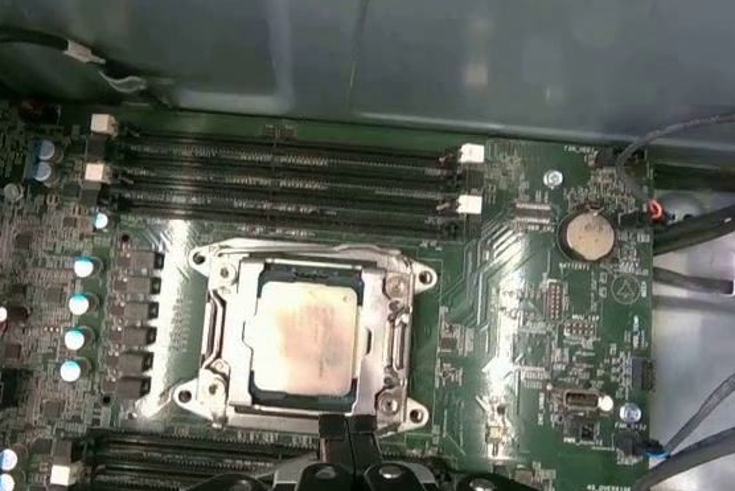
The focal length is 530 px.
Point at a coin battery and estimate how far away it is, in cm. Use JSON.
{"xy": [583, 232], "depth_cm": 21.4}
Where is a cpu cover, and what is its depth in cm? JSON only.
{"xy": [228, 327], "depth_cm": 21.0}
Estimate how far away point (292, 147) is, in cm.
22.0
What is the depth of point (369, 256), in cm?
21.7
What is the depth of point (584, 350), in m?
0.215
